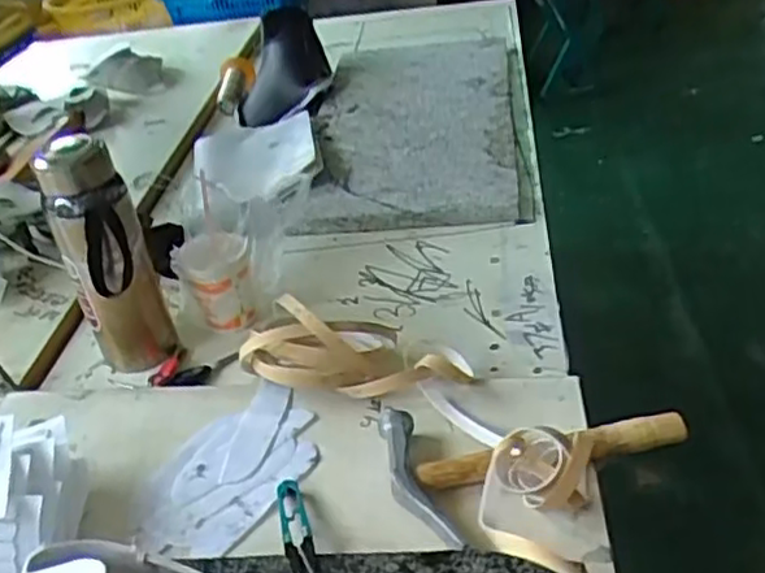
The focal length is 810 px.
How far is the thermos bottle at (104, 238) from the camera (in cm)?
79.4
